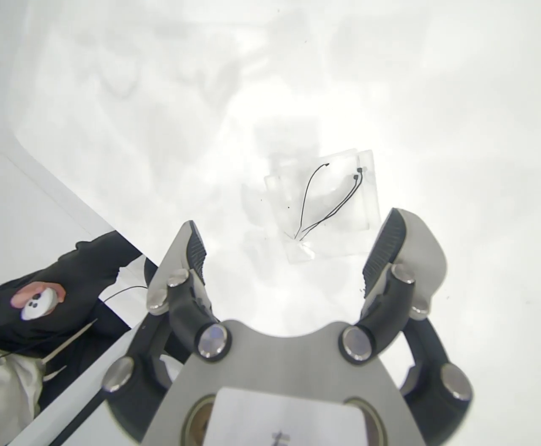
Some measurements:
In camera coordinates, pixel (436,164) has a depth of 17.9 cm.
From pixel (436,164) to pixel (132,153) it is 33.2 cm.
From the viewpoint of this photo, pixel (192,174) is 22.3 cm away.
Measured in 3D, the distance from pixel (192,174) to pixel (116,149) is 9.7 cm.
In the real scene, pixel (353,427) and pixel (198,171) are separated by 23.4 cm, point to point.
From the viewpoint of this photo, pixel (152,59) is 19.2 cm away.
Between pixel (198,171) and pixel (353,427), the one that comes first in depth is pixel (353,427).
